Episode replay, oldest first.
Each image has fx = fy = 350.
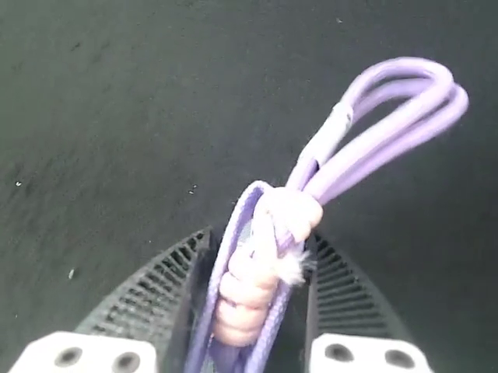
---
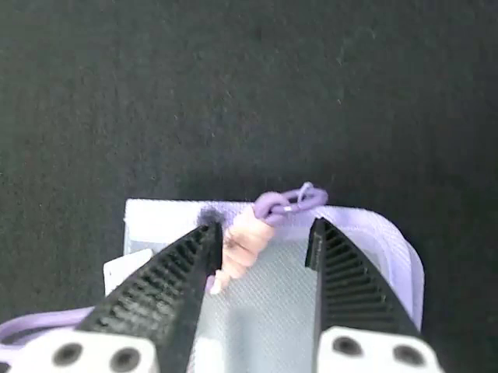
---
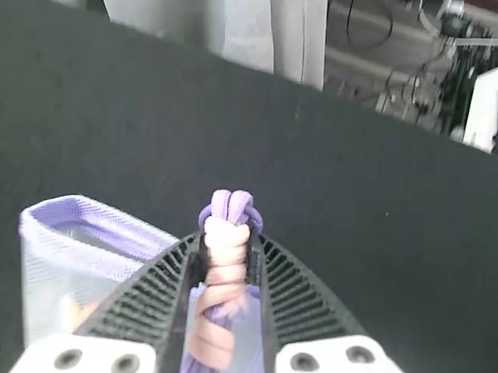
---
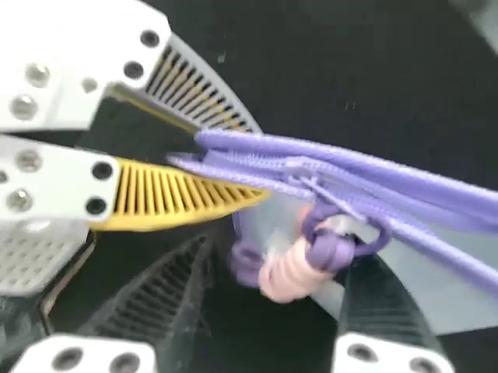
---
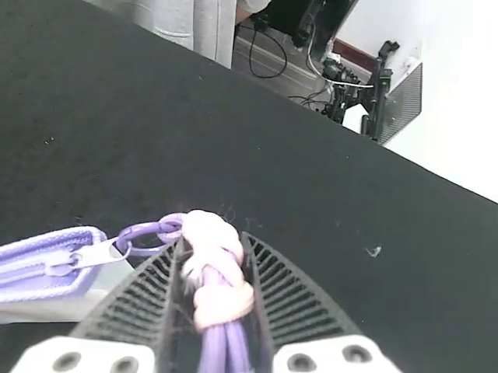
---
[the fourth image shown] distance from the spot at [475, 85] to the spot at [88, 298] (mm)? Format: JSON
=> {"result_mm": 427}
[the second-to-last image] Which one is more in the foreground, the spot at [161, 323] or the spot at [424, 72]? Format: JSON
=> {"result": "spot at [161, 323]"}
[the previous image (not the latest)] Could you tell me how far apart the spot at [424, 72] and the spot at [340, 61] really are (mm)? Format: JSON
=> {"result_mm": 93}
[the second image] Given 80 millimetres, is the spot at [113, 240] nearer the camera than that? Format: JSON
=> {"result": false}
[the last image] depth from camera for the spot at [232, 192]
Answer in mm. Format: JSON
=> {"result_mm": 408}
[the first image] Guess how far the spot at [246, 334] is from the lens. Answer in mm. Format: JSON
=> {"result_mm": 121}
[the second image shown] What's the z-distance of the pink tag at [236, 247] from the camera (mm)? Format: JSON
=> {"result_mm": 140}
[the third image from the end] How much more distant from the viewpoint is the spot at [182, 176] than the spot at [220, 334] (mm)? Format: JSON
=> {"result_mm": 213}
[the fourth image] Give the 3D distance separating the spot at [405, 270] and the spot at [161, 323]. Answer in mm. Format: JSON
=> {"result_mm": 268}
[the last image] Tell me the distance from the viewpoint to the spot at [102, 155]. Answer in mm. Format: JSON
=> {"result_mm": 386}
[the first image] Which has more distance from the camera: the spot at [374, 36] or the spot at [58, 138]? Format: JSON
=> {"result": "spot at [58, 138]"}
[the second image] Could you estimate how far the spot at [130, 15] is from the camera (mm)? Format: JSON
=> {"result_mm": 201}
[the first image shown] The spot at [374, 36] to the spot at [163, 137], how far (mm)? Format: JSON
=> {"result_mm": 218}
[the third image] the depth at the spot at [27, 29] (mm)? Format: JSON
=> {"result_mm": 402}
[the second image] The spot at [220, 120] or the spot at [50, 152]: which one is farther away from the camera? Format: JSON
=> {"result": "spot at [50, 152]"}
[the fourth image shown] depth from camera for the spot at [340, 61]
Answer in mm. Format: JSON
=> {"result_mm": 365}
